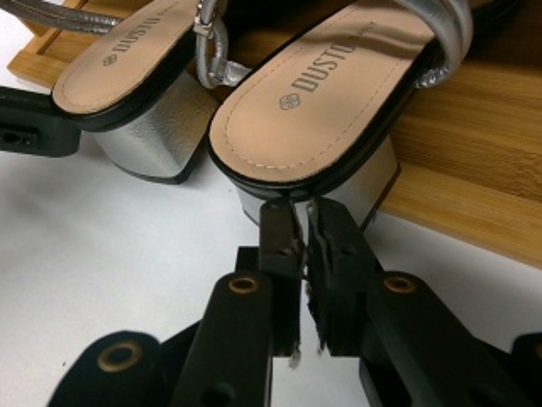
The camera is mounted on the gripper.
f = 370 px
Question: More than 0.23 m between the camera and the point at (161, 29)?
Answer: No.

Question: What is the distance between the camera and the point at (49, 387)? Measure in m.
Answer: 0.170

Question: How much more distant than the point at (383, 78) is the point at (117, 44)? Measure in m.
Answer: 0.043

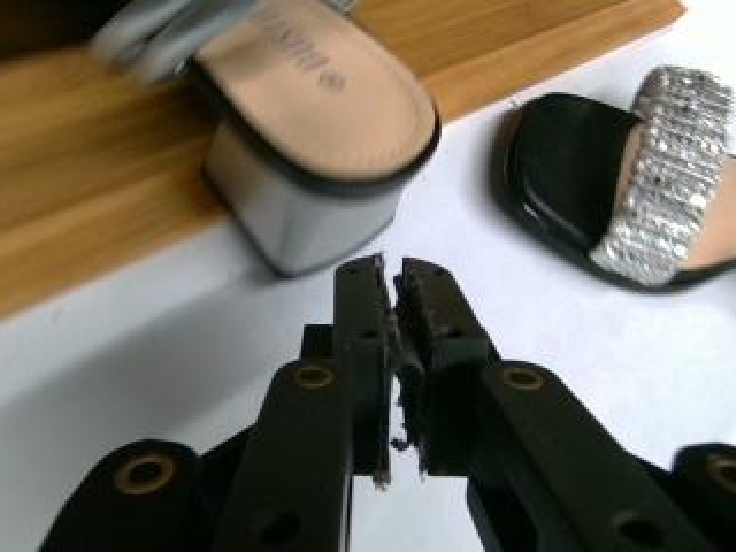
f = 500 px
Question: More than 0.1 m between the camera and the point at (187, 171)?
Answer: Yes.

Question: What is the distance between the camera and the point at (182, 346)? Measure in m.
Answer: 0.150

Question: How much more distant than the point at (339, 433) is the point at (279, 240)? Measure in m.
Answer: 0.083

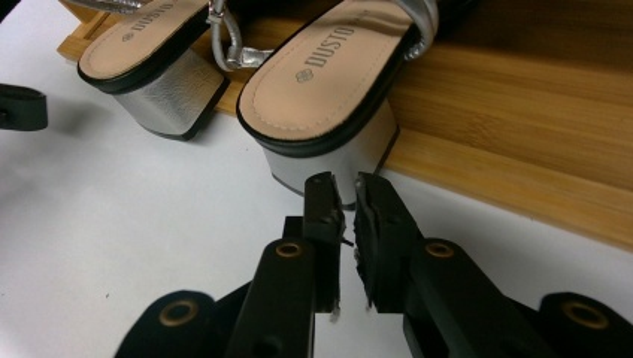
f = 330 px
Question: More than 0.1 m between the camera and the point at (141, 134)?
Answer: Yes.

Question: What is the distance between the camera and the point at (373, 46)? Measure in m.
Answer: 0.126

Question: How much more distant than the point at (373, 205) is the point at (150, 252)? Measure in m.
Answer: 0.103

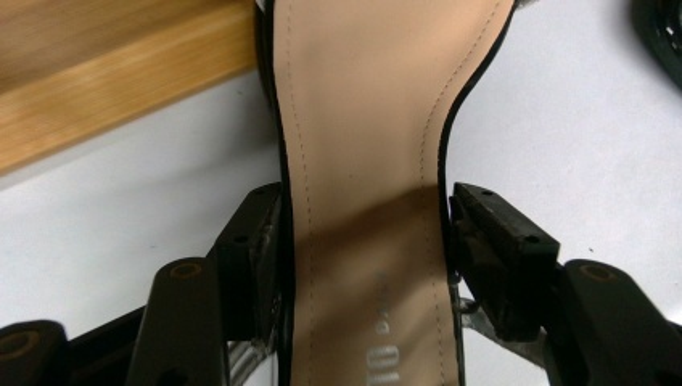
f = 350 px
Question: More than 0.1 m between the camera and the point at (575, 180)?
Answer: Yes.

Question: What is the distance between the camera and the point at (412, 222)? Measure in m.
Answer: 0.089

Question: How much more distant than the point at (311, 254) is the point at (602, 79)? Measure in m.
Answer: 0.067

